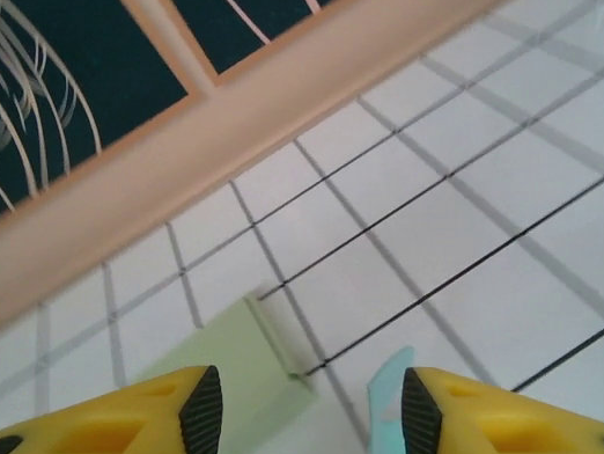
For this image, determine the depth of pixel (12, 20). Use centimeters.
44.7

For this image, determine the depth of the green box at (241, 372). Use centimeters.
37.5

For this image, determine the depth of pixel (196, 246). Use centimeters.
55.5

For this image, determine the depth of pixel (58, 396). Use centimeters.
49.8

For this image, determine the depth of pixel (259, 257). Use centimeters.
50.1

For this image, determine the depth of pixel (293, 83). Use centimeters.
59.7

